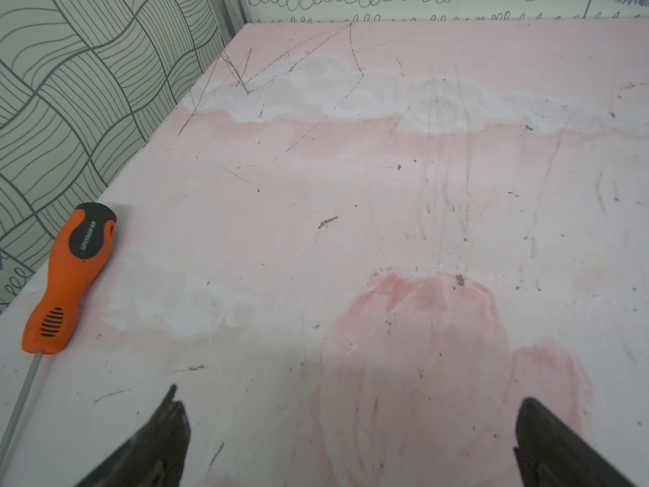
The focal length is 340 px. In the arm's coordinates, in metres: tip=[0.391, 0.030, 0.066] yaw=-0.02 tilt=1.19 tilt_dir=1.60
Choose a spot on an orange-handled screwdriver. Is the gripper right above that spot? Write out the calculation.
Orange-handled screwdriver: at (73, 275)
Going straight down, the gripper lands at: (367, 455)
Error right in the image ≈ -0.161 m
Error up in the image ≈ 0.080 m
Image right, in the arm's axes = (cos(yaw), sin(yaw)) = (cos(-0.02), sin(-0.02)) = (1.000, -0.020)
Image up, in the arm's axes = (-sin(yaw), cos(yaw)) = (0.020, 1.000)
Move = error right × image right + error up × image up = -0.161 × (1.000, -0.020) + 0.080 × (0.020, 1.000) = (-0.159, 0.083) m
Target = tip + move = (0.391, 0.030) + (-0.159, 0.083) = (0.232, 0.113) m
Length of the move = √((-0.159)² + 0.083²) = 0.179 m
Lined up (within 0.02 m)? 0.179 ≥ 0.02, so no
